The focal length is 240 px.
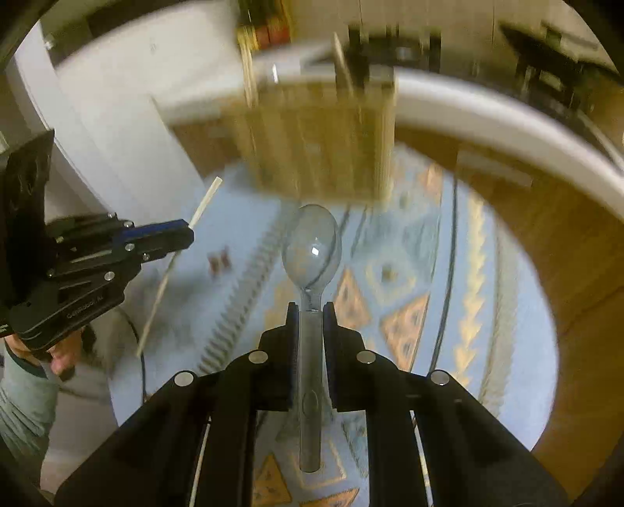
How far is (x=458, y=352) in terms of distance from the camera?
0.18 metres

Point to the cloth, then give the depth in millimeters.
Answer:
(487,312), 195 millimeters

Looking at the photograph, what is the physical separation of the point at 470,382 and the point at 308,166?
28.3cm

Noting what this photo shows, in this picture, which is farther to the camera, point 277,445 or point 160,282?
point 160,282

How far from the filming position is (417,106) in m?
0.26

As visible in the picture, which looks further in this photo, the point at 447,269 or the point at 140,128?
the point at 140,128

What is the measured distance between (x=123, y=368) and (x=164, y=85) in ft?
1.99

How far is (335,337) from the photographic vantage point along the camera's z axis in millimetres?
92

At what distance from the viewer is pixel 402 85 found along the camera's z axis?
0.26m

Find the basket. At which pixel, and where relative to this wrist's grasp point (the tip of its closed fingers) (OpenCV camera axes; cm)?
(320, 148), offset (0.8, -14.4, 10.0)

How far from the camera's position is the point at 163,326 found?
258mm

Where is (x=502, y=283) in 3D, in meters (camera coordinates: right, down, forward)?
(0.213, 0.033, 0.204)

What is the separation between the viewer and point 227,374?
0.07 meters

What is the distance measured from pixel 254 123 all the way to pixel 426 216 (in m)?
0.23

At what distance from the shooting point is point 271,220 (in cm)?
31.0

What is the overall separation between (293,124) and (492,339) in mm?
294

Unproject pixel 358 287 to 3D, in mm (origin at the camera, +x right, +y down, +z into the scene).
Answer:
(49, 34, 240)

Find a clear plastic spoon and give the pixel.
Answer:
(312, 245)

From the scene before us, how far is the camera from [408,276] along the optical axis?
0.771 feet

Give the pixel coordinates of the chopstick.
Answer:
[203, 205]

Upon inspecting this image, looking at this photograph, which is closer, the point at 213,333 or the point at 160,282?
the point at 213,333
